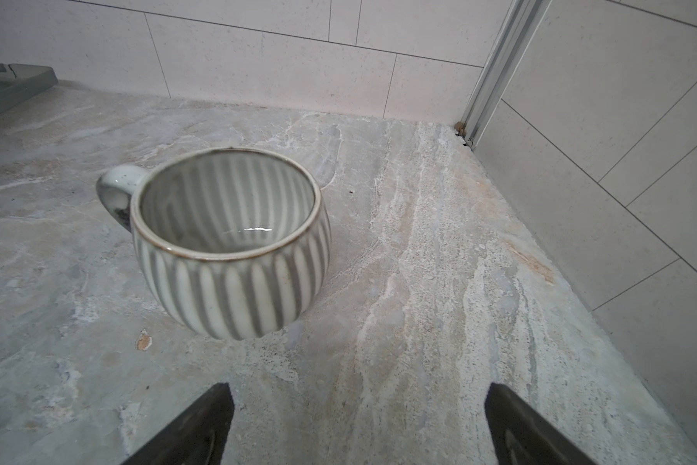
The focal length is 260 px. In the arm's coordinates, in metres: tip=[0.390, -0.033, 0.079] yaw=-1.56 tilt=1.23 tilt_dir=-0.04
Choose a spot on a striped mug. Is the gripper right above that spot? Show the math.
Striped mug: at (231, 262)
Where the gripper would land: (335, 439)
Offset right in the picture ≈ -0.053 m
Offset up in the picture ≈ 0.044 m
Picture right, in the arm's axes = (cos(yaw), sin(yaw)) = (cos(-1.56), sin(-1.56)) = (0.011, -1.000)
Picture up, in the arm's axes = (-sin(yaw), cos(yaw)) = (1.000, 0.011)
Move = offset right × picture right + offset up × picture up = -0.053 × (0.011, -1.000) + 0.044 × (1.000, 0.011) = (0.043, 0.053) m
Goal = tip + move = (0.390, -0.033) + (0.043, 0.053) = (0.433, 0.020) m
Distance to move = √(0.043² + 0.053²) = 0.068 m
Lined up (within 0.02 m)? 0.068 ≥ 0.02, so no
